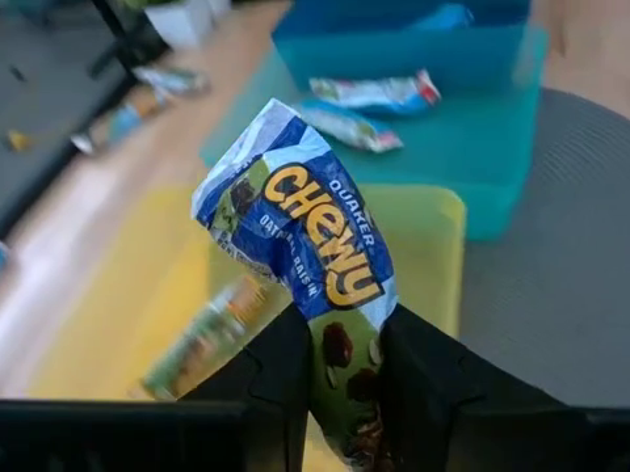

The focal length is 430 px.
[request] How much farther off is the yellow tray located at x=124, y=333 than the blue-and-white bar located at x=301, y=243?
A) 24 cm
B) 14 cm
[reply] A) 24 cm
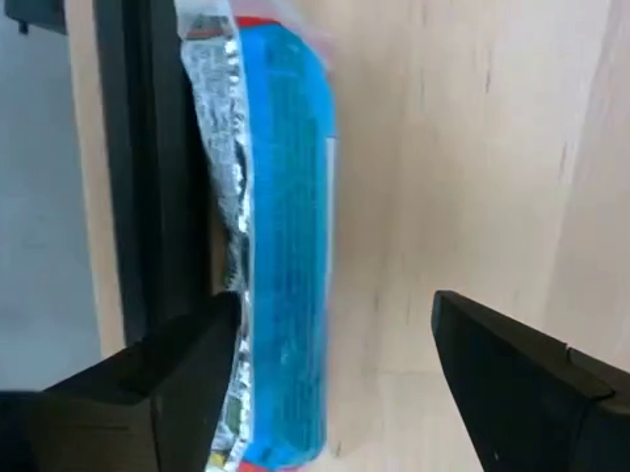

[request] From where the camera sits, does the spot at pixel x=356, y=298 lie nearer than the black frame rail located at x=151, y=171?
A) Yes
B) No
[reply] B) No
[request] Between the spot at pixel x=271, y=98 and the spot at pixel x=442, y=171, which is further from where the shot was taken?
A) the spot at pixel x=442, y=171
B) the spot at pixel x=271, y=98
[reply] A) the spot at pixel x=442, y=171
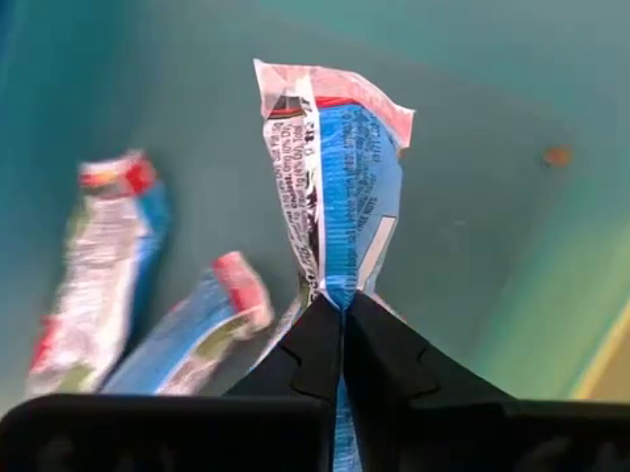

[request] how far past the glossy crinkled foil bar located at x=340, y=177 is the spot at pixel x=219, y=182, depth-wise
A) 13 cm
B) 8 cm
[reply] B) 8 cm
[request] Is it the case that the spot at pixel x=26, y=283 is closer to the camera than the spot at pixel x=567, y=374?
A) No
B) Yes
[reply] A) No
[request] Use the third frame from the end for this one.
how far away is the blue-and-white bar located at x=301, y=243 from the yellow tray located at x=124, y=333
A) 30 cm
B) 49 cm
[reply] A) 30 cm
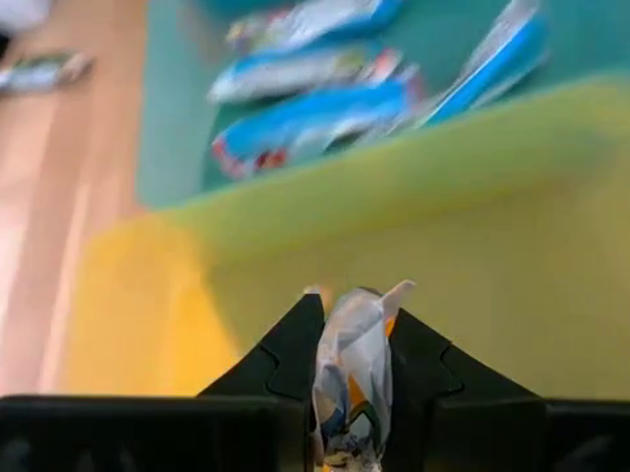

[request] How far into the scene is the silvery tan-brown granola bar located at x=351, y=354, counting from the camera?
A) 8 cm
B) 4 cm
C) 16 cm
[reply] A) 8 cm
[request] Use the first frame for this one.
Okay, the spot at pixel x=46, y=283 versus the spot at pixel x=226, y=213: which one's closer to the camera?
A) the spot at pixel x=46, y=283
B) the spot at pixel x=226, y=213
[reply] B) the spot at pixel x=226, y=213
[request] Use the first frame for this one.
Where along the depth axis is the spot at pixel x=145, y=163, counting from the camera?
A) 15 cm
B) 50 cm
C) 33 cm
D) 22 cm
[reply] B) 50 cm
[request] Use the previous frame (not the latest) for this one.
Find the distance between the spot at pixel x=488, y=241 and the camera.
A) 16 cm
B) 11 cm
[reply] A) 16 cm
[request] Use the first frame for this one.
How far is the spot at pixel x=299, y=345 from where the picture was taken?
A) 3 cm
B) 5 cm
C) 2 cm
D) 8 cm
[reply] D) 8 cm
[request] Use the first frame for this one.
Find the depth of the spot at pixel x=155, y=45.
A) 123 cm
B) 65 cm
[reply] B) 65 cm
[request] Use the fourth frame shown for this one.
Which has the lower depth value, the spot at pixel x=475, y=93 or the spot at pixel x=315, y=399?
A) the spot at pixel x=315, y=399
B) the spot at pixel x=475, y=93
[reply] A) the spot at pixel x=315, y=399
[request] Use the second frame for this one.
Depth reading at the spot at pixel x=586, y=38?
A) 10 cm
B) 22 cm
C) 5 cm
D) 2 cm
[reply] A) 10 cm
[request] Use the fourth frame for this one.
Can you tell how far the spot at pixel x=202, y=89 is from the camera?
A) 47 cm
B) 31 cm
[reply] B) 31 cm
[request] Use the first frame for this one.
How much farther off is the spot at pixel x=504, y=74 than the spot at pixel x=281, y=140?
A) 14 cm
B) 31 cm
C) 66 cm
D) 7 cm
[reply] B) 31 cm
